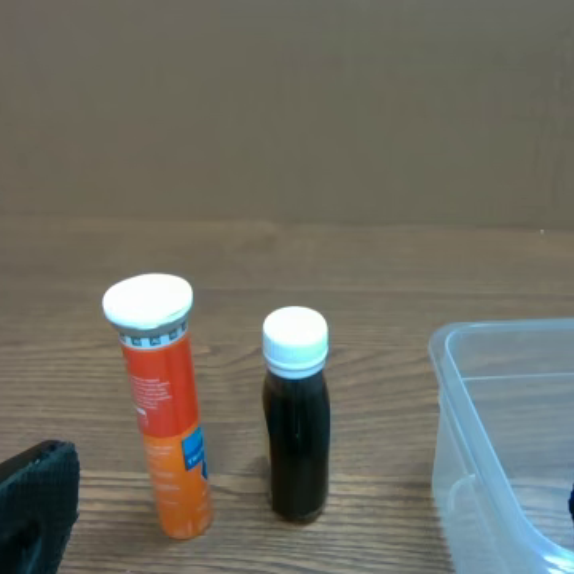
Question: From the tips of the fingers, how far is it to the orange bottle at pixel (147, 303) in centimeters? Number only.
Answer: 12.6

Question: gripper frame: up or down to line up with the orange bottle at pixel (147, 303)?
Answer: down

